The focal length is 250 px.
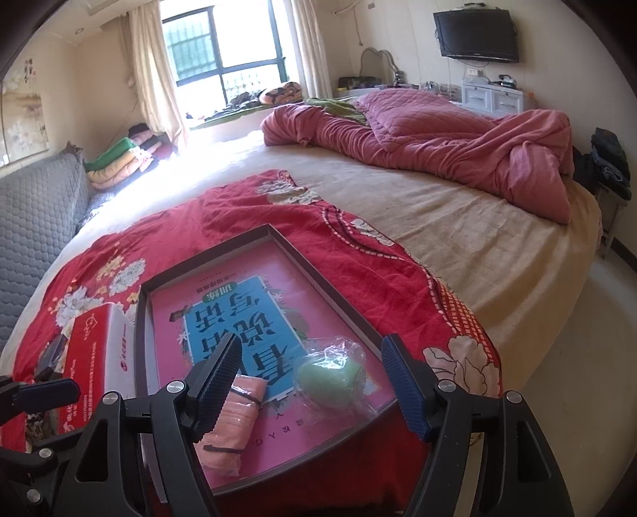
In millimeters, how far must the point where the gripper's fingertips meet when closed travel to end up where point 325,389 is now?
59

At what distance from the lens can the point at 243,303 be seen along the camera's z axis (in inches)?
11.19

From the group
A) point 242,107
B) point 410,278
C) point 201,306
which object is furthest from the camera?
point 242,107

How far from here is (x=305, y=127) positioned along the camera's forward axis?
837mm

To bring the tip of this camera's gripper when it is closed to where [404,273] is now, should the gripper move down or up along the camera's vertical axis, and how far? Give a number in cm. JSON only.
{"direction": "up", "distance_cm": 3.6}

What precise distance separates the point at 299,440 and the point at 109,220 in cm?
112.6

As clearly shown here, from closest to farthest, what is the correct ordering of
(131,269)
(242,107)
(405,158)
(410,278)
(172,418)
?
(172,418) < (410,278) < (131,269) < (405,158) < (242,107)

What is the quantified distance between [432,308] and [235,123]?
297.6 cm

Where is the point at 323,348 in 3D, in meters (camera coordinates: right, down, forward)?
(0.009, 0.072, 0.224)

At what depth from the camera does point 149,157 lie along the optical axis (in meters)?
1.482

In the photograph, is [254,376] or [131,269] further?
[131,269]

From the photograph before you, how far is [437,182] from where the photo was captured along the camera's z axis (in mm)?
473

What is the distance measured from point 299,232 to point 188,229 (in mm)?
275

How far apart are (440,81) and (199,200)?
2.439m

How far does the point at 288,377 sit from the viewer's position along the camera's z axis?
206 millimetres

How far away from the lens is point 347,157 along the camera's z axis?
2.345ft

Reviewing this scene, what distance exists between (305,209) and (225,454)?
36.7 cm

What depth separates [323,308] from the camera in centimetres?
26.2

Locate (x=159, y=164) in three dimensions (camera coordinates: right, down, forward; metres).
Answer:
(-1.244, -0.870, 1.555)

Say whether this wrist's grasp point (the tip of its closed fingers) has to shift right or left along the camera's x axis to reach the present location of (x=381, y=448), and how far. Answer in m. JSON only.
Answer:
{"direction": "right", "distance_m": 0.051}

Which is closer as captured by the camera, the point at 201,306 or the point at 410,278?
the point at 410,278

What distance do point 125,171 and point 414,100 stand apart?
6.259 feet

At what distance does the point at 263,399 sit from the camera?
0.625ft

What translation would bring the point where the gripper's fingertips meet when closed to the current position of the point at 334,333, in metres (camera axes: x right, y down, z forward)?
(0.019, 0.023, 0.107)

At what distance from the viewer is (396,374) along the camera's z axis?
0.094 meters

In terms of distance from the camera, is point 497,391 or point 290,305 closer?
point 497,391

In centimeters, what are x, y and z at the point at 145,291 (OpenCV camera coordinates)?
(-24.9, 2.8, 30.3)
